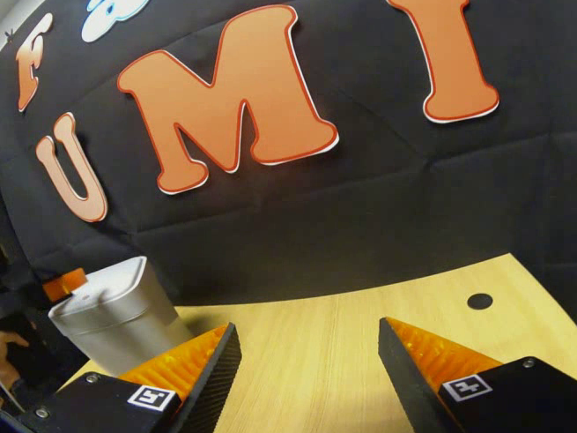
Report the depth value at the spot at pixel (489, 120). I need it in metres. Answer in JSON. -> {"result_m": 0.405}
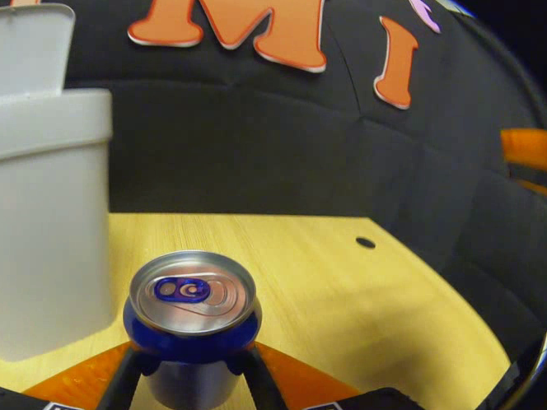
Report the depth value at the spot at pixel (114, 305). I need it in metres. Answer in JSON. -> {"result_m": 0.255}
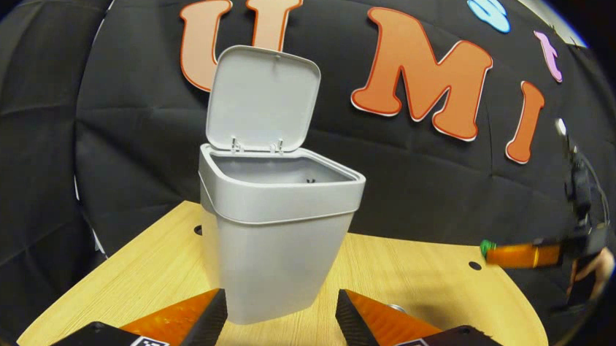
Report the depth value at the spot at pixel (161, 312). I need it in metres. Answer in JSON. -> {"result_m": 0.085}
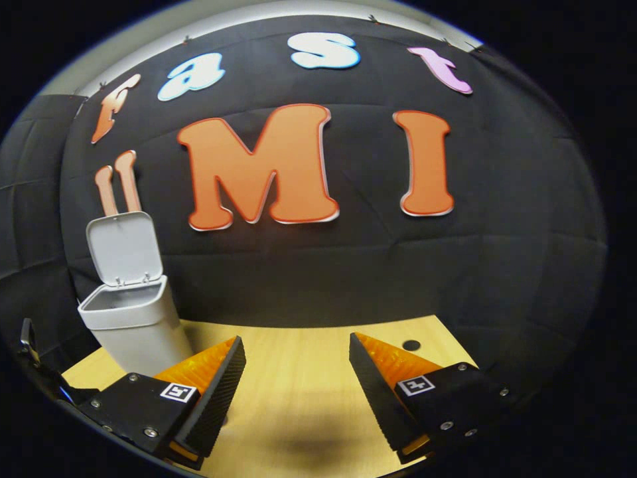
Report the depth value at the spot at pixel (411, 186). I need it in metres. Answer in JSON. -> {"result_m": 0.480}
